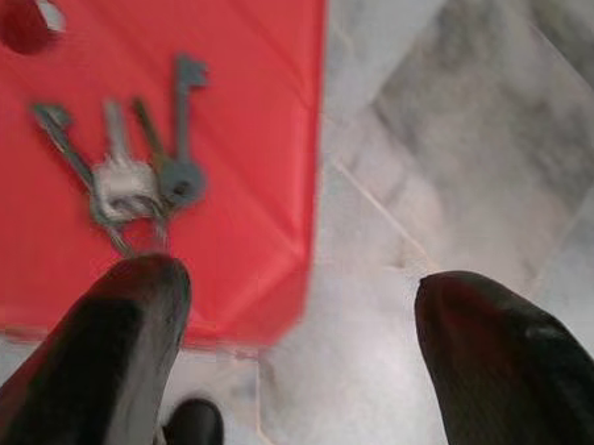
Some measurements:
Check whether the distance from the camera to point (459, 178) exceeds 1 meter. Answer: nope
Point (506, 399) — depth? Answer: Looks like 6.9 centimeters.
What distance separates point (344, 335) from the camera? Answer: 64.9 centimeters or so.
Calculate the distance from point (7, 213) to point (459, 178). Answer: Approximately 61.3 centimeters.
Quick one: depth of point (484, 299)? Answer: Approximately 8.4 centimeters.
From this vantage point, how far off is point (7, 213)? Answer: Around 19.3 centimeters.
